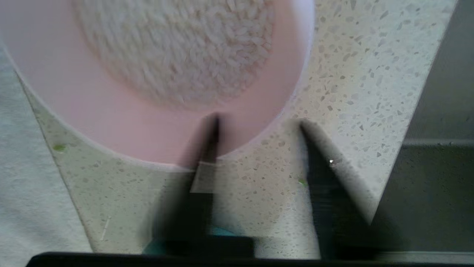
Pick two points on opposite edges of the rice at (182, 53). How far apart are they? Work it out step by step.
Real span ~ 10.2 cm
Opposite edges: (94, 53), (269, 53)
Span in pixels = 269 - 94 = 175 px
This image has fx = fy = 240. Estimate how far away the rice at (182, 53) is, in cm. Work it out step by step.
Depth = focal length * real span / span in pixels = 240 * 10.2 / 175 = 14.0 cm
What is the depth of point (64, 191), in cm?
19.4
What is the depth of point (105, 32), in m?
0.135
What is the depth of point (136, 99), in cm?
15.0
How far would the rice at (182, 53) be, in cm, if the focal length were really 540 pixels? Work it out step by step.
Depth = focal length * real span / span in pixels = 540 * 10.2 / 175 = 31.5 cm
